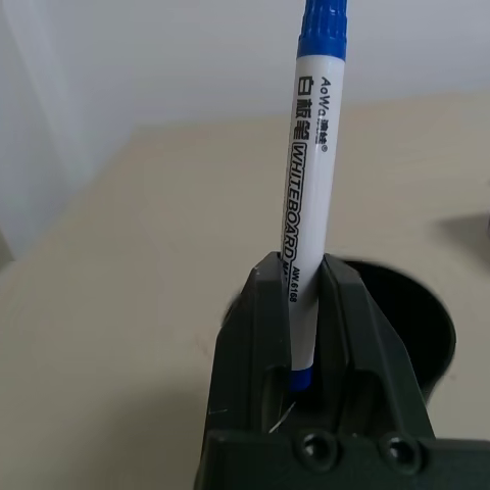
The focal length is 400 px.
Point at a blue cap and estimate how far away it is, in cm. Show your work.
Position in the image: (323, 31)
Edges: (302, 27), (346, 30)
Size in the image = √((346 - 302)² + (30 - 27)²) = 44 px
Actual size ≈ 1.2 cm
Depth = focal length · actual size / size in the image = 400 · 1.2 / 44 = 10.9 cm
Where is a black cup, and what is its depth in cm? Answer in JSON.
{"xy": [418, 327], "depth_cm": 15.5}
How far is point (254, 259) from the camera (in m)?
0.414
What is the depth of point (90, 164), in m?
1.035
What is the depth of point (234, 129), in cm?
85.0
